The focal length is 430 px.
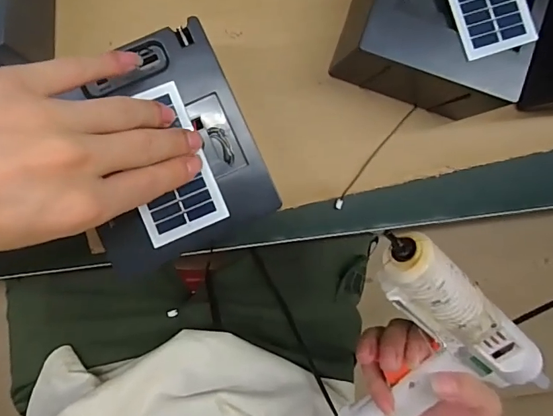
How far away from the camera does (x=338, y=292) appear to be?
54.9 cm

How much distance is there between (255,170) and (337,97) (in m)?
0.12

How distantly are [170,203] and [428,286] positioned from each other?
17.6cm

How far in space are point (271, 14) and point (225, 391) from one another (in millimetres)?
370

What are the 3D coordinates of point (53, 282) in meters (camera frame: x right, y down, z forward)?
(-0.266, 0.086, 0.504)

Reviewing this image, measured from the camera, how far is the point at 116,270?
543mm

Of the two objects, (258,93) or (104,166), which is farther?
(258,93)

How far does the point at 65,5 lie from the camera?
0.31 meters

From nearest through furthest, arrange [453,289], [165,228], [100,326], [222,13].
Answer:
[165,228], [453,289], [222,13], [100,326]

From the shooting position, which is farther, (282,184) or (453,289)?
(282,184)

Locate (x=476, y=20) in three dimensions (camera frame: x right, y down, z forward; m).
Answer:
(0.134, -0.127, 0.288)

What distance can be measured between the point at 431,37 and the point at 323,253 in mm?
308

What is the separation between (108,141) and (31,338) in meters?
0.43

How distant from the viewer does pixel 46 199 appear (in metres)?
0.17

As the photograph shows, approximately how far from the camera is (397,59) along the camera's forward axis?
292 millimetres

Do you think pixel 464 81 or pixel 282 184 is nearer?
pixel 464 81

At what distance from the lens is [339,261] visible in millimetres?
546

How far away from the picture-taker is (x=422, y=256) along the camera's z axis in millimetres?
292

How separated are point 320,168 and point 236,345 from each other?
240 mm

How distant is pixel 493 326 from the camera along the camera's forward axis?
0.33 m

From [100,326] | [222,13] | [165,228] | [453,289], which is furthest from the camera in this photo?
[100,326]

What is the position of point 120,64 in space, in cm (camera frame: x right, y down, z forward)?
(-8.7, -7.9, 22.3)

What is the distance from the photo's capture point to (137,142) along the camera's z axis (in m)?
0.21
